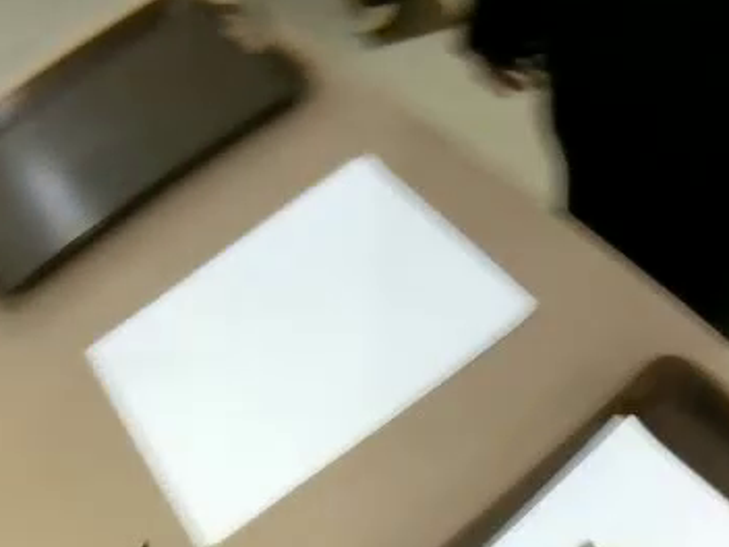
Before I go further, how long is the white sheet at 355,299 in mm? Leave out the unit.
302
